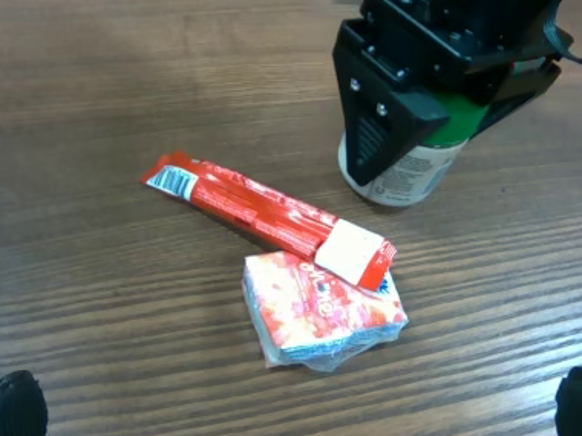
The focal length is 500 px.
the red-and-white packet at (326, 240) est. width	1 in.
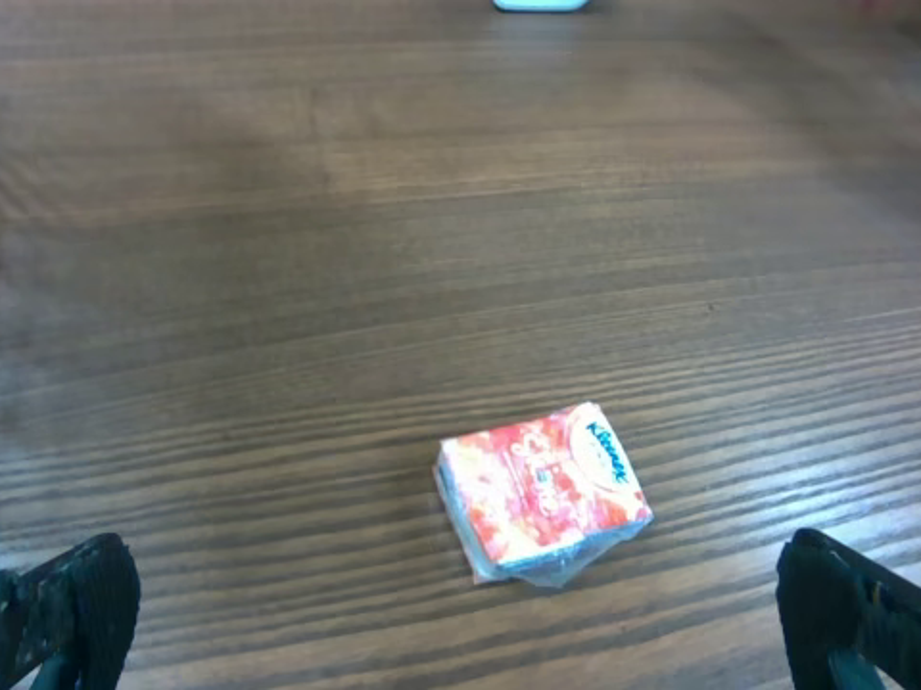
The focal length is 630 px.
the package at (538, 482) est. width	3 in.
